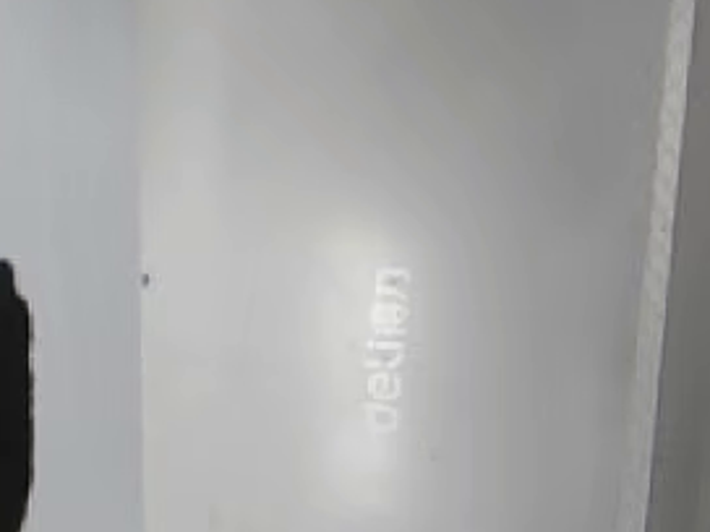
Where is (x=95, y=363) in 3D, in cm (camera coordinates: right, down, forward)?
(-4.1, 1.5, 20.8)

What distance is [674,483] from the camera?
0.218 m

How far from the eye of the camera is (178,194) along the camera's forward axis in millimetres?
163

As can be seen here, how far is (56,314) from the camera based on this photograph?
0.204 meters

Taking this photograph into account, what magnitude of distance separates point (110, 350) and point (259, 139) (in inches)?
2.42

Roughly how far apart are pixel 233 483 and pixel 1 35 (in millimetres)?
71

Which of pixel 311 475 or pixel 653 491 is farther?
pixel 653 491

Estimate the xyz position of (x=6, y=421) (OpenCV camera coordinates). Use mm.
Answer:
(-30, 13, 116)

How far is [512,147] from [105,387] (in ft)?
0.274

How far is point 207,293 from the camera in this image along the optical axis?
16.8cm

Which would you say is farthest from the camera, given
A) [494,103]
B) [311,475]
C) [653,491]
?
[653,491]

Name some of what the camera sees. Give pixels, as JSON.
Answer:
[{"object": "eraser", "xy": [392, 259]}]

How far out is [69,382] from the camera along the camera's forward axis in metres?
0.210

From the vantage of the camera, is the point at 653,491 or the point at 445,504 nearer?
the point at 445,504

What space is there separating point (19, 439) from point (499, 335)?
7.3 centimetres

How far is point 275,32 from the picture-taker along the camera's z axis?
6.04 inches

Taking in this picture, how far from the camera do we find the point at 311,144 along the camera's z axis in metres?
0.159

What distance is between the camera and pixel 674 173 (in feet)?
0.630
